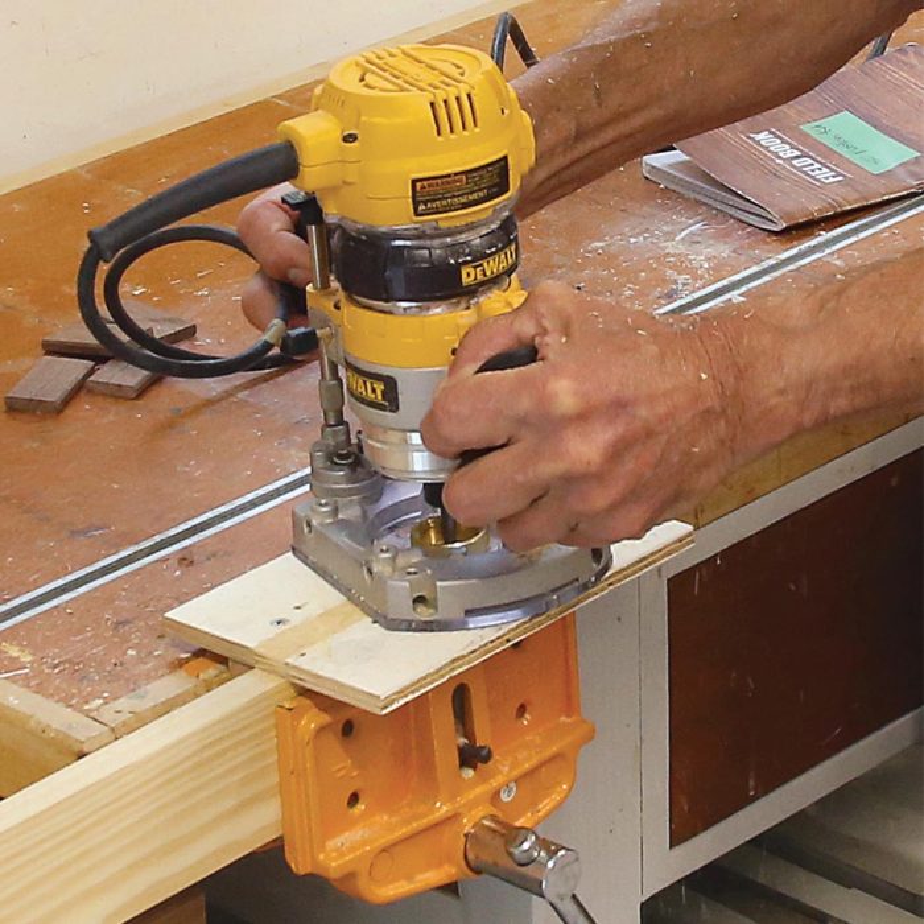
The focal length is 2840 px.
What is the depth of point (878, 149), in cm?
188.0
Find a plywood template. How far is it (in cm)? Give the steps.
Pixel: (351, 640)
Edges: (181, 636), (688, 541)
Apparent size = √((688 − 181)² + (636 − 541)²) = 516 px
Real size ≈ 25.0 cm
Distance from the camera = focal length × real size / apparent size = 2840 × 25.0 / 516 = 137.6 cm
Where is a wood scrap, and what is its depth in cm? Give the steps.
Pixel: (120, 379)
Edges: (87, 380), (160, 376)
Apparent size = √((160 − 87)² + (380 − 376)²) = 73 px
Real size ≈ 4.3 cm
Distance from the camera = focal length × real size / apparent size = 2840 × 4.3 / 73 = 167.3 cm
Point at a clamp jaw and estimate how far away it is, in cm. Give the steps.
Pixel: (440, 779)
Edges: (284, 832), (590, 729)
Apparent size = √((590 − 284)² + (832 − 729)²) = 323 px
Real size ≈ 16.3 cm
Distance from the camera = focal length × real size / apparent size = 2840 × 16.3 / 323 = 143.3 cm
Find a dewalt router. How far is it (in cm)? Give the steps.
Pixel: (379, 318)
Edges: (343, 61), (423, 627)
Apparent size = √((423 − 343)² + (627 − 61)²) = 572 px
Real size ≈ 27.3 cm
Distance from the camera = focal length × real size / apparent size = 2840 × 27.3 / 572 = 135.5 cm
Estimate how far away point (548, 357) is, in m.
1.330
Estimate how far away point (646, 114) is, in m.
1.758
